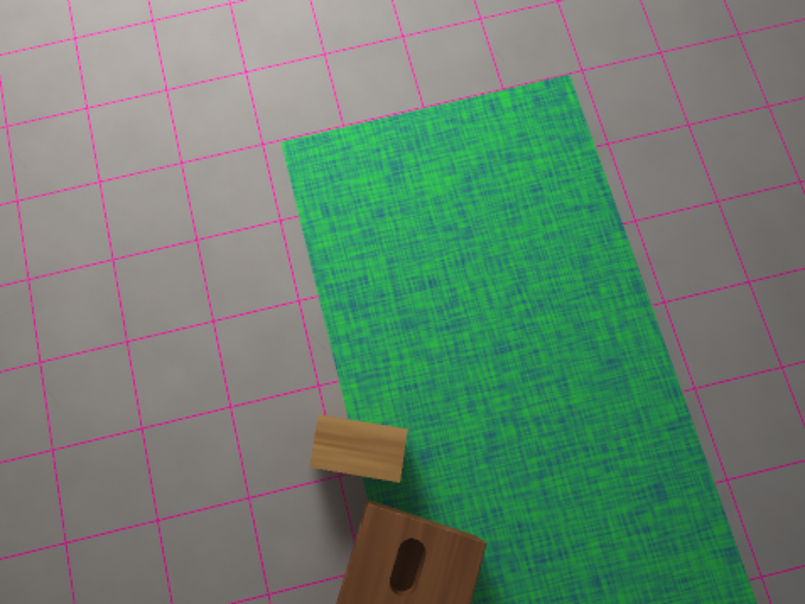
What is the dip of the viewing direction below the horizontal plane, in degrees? Around 76 deg
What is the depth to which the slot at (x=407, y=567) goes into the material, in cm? Around 1.6 cm
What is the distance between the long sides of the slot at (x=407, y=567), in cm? Around 1.5 cm
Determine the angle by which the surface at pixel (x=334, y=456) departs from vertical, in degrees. Around 90 deg
